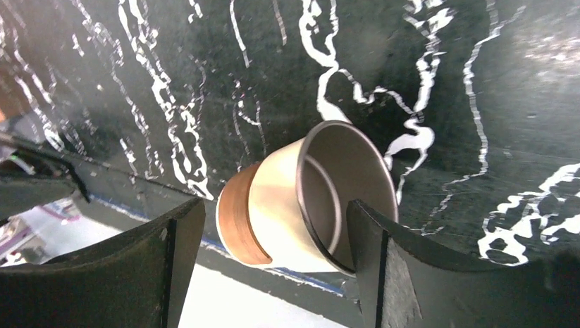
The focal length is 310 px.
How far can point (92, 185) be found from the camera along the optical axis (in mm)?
390

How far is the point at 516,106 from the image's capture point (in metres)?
0.134

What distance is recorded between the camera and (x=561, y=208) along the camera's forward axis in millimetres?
149

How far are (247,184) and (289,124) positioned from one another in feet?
0.170

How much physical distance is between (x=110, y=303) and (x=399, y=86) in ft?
0.475

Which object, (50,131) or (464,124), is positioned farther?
(50,131)

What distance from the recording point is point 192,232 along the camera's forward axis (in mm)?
129

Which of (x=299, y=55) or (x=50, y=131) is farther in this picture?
(x=50, y=131)

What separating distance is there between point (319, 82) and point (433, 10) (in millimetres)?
63

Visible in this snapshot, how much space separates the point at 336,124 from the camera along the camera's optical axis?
0.493ft

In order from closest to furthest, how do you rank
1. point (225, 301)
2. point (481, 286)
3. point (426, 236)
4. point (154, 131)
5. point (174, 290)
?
1. point (481, 286)
2. point (174, 290)
3. point (426, 236)
4. point (154, 131)
5. point (225, 301)

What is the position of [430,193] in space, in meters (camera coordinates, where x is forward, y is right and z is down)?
(0.178, 0.082, 0.018)

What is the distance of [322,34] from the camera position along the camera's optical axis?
0.154 meters

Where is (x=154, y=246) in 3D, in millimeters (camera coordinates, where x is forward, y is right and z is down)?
(92, -41, 25)

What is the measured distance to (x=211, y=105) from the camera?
0.707 ft

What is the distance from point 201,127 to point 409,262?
19.2 cm

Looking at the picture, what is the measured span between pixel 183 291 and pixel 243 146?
0.124m

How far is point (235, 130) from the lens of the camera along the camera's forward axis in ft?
0.717

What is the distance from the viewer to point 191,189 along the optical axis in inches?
11.37

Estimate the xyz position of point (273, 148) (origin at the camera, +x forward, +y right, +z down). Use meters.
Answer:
(0.212, -0.012, -0.010)

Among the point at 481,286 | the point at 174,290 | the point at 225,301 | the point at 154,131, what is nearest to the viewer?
the point at 481,286

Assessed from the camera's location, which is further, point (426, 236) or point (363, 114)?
point (426, 236)

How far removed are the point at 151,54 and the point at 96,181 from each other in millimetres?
241
